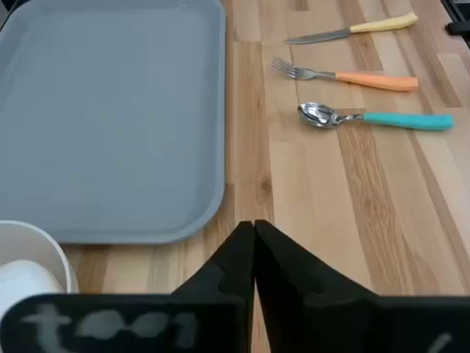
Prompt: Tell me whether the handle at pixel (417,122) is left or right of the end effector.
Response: Right.

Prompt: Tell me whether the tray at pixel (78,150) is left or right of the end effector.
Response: Left.

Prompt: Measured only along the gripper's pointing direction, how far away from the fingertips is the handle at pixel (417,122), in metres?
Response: Approx. 0.308 m.

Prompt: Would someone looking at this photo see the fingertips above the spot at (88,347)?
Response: Yes.

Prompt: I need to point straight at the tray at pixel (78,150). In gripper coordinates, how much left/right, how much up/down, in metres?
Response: 0.200 m left, 0.047 m down.

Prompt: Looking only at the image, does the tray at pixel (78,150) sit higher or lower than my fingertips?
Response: Higher.

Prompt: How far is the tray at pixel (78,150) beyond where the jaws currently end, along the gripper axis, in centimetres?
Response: Approx. 29.2 cm.

